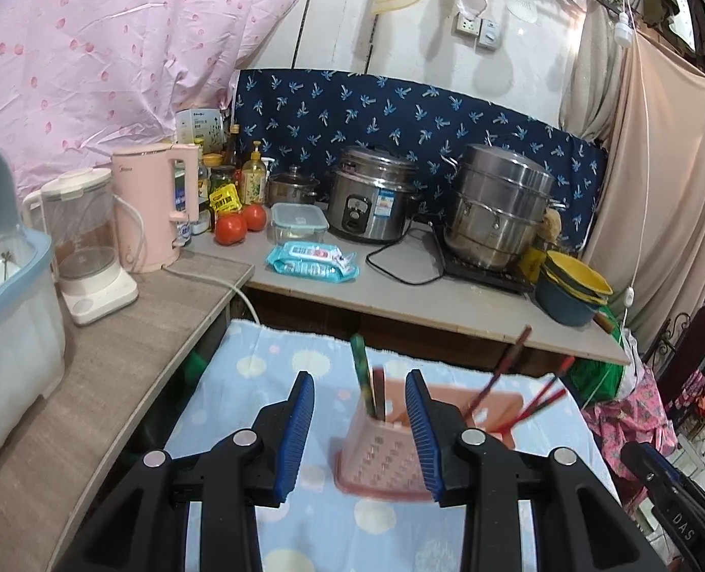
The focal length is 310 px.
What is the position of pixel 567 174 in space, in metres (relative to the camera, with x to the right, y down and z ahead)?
(0.791, -0.423, 0.907)

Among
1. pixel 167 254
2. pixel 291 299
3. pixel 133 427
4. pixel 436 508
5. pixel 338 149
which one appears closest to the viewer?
pixel 133 427

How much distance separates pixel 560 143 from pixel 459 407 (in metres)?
1.109

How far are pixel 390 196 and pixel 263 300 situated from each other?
0.434 m

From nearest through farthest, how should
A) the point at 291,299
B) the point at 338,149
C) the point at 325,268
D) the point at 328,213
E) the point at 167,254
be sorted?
the point at 167,254 → the point at 325,268 → the point at 291,299 → the point at 328,213 → the point at 338,149

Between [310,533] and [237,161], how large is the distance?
40.38 inches

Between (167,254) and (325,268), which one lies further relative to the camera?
(325,268)

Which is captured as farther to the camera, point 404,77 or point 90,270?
point 404,77

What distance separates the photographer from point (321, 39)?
3.029ft

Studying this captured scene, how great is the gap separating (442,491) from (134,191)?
606mm

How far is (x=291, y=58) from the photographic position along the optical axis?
0.967 metres

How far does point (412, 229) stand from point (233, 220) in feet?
2.134

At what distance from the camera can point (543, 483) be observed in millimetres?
58

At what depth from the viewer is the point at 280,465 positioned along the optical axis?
6.9 centimetres

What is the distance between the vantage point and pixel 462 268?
31.46 inches

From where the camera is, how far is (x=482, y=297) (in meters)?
0.758

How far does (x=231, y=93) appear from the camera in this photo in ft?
3.131

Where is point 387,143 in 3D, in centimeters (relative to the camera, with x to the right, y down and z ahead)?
(12.0, -49.8, 101.1)

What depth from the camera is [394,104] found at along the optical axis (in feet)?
3.066

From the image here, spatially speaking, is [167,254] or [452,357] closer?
[167,254]

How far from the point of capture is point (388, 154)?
852 mm

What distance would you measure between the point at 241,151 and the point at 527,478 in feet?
4.114

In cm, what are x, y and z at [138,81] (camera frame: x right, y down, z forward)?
(-50.5, -48.6, 48.6)
